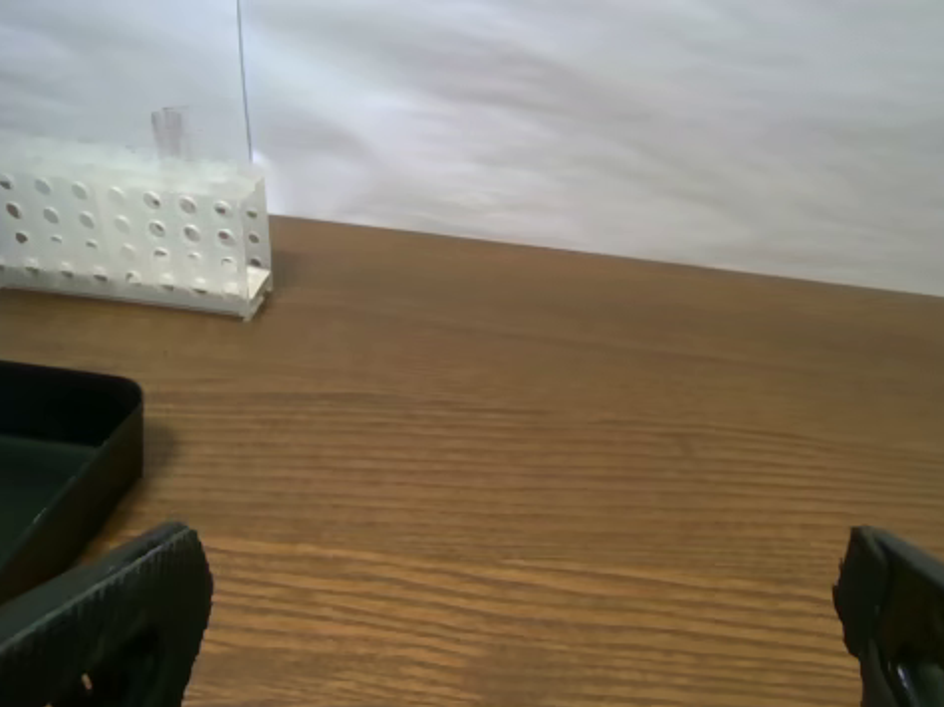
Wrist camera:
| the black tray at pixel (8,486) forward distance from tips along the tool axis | 16 centimeters |
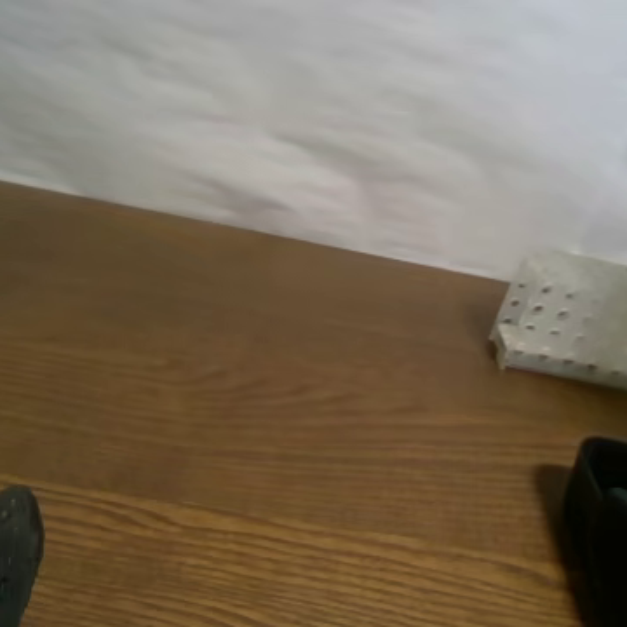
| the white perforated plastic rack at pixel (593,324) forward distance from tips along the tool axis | 35 centimeters |
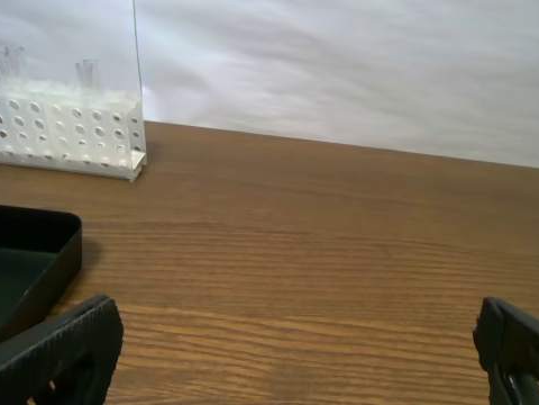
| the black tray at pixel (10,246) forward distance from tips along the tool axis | 19 centimeters |
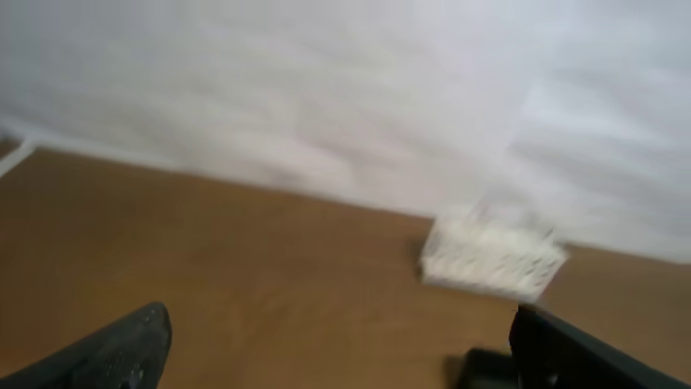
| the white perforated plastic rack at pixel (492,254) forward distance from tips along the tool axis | 34 centimeters |
